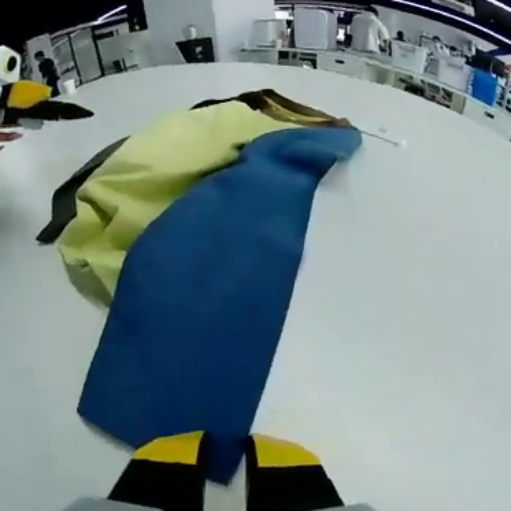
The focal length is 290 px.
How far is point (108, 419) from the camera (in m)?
0.121
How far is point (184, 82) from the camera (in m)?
0.631
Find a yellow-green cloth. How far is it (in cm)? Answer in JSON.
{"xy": [188, 145], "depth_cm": 25.8}
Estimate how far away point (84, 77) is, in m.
3.871
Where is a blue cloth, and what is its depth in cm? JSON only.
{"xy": [185, 352], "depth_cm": 13.5}
